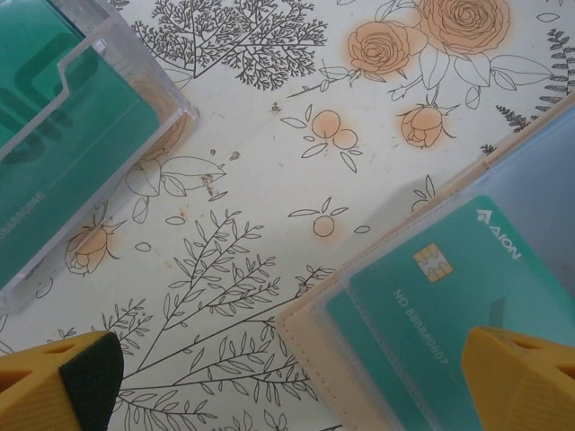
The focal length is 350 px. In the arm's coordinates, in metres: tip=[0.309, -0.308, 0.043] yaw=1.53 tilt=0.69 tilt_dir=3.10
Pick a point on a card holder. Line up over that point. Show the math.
Card holder: at (310, 328)
Where the gripper would land: (291, 335)
Error right in the picture: about 0.007 m
Error up in the picture: about 0.002 m
Picture right, in the arm's axes = (cos(yaw), sin(yaw)) = (cos(1.53), sin(1.53)) = (0.041, 0.999)
Picture up, in the arm's axes = (-sin(yaw), cos(yaw)) = (-0.999, 0.041)
Move = error right * picture right + error up * picture up = 0.007 * (0.041, 0.999) + 0.002 * (-0.999, 0.041) = (-0.002, 0.007) m
New position = tip + move = (0.309, -0.308) + (-0.002, 0.007) = (0.307, -0.301) m
Distance to move = sqrt((-0.002)^2 + 0.007^2) = 0.007 m
Lined up to begin with (within 0.02 m)? 0.007 < 0.02, so yes
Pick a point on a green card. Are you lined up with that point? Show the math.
Green card: at (422, 306)
Where the gripper would land: (291, 335)
Error right in the picture: about 0.045 m
Error up in the picture: about 0.009 m
Picture right, in the arm's axes = (cos(yaw), sin(yaw)) = (cos(1.53), sin(1.53)) = (0.041, 0.999)
Picture up, in the arm's axes = (-sin(yaw), cos(yaw)) = (-0.999, 0.041)
Move = error right * picture right + error up * picture up = 0.045 * (0.041, 0.999) + 0.009 * (-0.999, 0.041) = (-0.007, 0.045) m
New position = tip + move = (0.309, -0.308) + (-0.007, 0.045) = (0.302, -0.263) m
Distance to move = sqrt((-0.007)^2 + 0.045^2) = 0.046 m
Lined up (within 0.02 m)? 0.046 >= 0.02, so no
